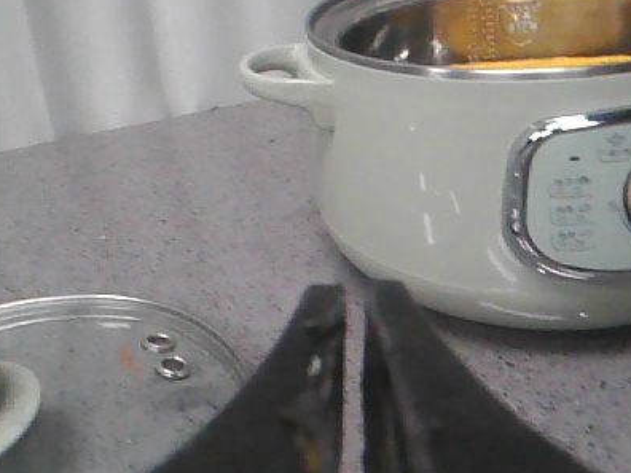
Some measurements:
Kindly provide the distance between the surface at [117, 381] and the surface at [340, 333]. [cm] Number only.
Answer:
31.6
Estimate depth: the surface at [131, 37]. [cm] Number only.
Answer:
67.1
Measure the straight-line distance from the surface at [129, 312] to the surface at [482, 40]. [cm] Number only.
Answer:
27.3
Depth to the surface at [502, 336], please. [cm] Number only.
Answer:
38.4
